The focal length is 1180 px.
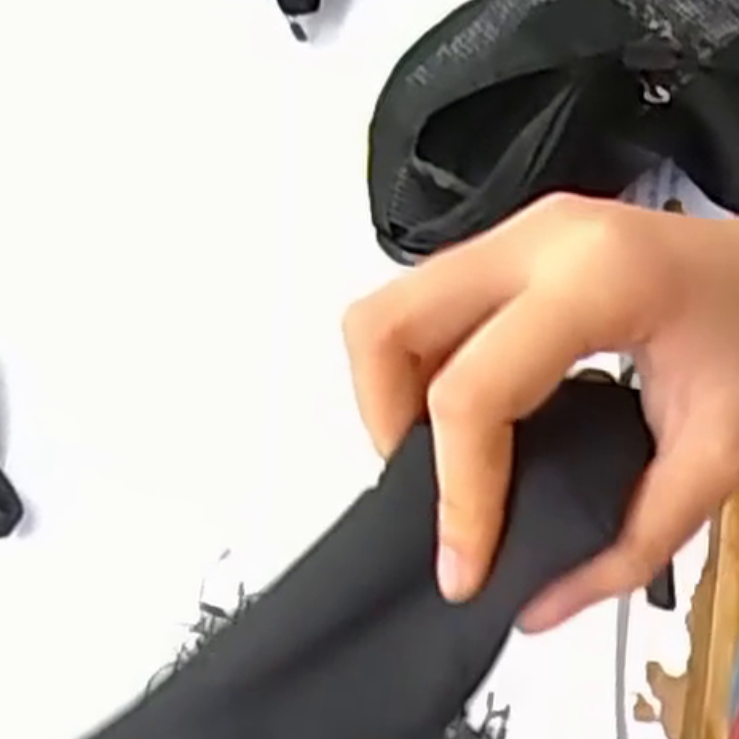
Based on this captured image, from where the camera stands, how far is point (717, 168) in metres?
0.561

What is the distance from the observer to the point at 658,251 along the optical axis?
0.790 ft

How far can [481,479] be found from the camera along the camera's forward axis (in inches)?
9.36

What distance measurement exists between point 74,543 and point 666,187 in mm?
343

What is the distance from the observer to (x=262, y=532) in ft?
1.841

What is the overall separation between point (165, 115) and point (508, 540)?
480mm

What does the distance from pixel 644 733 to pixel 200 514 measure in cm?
22.8

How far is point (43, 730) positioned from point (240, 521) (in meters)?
0.124

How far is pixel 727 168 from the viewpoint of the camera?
560mm

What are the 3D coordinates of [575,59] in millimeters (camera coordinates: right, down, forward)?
(93, -139, 530)

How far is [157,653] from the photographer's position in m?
0.550

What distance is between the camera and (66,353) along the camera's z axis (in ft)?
2.021

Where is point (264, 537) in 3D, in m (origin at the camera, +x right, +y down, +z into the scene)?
(-0.048, 0.078, 0.560)

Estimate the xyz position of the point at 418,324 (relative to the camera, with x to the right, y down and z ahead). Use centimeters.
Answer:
(1.1, -0.9, 25.1)

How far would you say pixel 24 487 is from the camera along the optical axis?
592mm

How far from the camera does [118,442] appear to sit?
0.594 meters

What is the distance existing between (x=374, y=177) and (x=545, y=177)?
0.099 m
